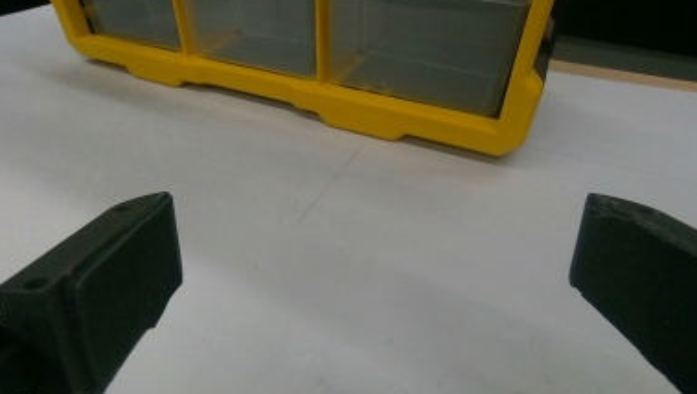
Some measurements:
### Can you estimate how far the surface at column 162, row 367 is from the surface at column 326, row 142?
16.2 cm

### Guess how far the surface at column 162, row 367 is from the lens.
14.2 cm

### I'm trying to tell which is farther from the camera, the surface at column 392, row 288 or the surface at column 539, row 122.
The surface at column 539, row 122

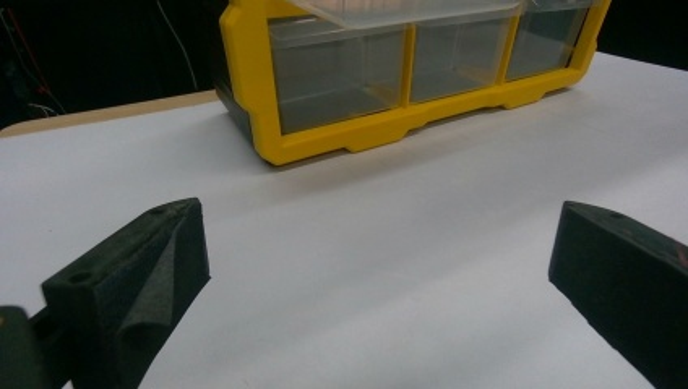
### Can you estimate how far the surface at column 338, row 138 is from the surface at column 580, row 268?
21.6 cm

### Guess how far the surface at column 451, row 52 is from the lens.
31.1 cm

### I'm trying to tell which is farther from the camera, the surface at column 356, row 307 or the surface at column 580, row 268.
The surface at column 356, row 307

